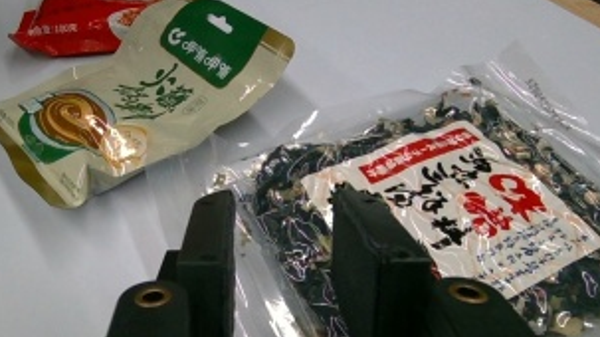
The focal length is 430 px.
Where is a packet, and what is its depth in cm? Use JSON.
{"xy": [125, 110], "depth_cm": 26.6}
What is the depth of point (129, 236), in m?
0.230
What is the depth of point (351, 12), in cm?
35.9
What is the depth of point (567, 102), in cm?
29.3
